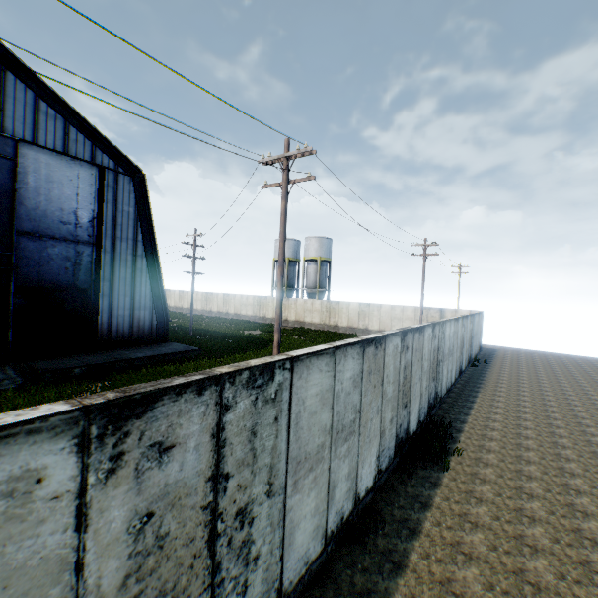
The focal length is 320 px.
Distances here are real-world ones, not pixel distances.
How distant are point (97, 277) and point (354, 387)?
17.8 m

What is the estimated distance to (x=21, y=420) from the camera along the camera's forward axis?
6.42 feet

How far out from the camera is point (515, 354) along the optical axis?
1112 inches

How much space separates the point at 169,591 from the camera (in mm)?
2891

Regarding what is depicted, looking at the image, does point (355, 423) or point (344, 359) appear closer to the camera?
point (344, 359)

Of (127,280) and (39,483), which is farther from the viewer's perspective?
(127,280)

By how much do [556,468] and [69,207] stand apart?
23.4 m

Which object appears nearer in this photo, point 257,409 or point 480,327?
point 257,409

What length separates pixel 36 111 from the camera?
15.7 m

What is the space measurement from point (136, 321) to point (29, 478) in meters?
20.4

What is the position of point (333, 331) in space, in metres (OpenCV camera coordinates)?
(4.01, 3.77, 36.85)

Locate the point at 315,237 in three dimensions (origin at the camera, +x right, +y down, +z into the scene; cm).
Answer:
(239, -882, 4524)

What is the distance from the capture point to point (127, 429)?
8.18ft

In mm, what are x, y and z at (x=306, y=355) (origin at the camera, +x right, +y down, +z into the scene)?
(111, 817, 4537)

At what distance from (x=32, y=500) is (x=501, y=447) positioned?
39.6 feet

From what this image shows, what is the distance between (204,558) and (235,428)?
1242mm

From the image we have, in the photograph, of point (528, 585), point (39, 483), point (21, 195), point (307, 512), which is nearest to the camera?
point (39, 483)

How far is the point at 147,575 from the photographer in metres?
2.71

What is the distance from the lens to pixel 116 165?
18.9 m

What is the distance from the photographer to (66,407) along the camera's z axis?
7.22 feet

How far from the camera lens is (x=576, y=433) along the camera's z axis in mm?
11476

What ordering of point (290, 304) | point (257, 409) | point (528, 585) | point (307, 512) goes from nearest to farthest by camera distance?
1. point (257, 409)
2. point (307, 512)
3. point (528, 585)
4. point (290, 304)

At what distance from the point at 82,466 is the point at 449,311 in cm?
3173
